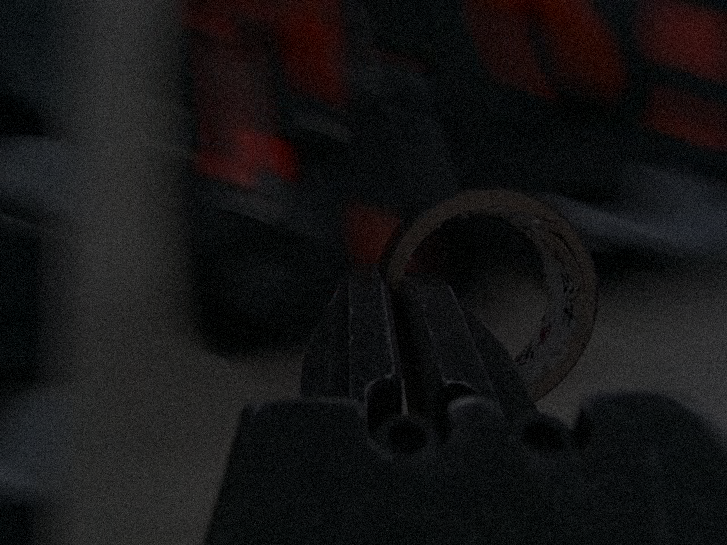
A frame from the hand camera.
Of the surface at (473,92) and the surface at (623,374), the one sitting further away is the surface at (473,92).
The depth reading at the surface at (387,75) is 220 mm.
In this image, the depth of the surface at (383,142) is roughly 209 mm.
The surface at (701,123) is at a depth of 183 mm.
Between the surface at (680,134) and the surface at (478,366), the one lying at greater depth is the surface at (680,134).
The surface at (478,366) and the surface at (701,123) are 185 mm apart.
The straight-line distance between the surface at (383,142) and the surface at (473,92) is 47 mm.
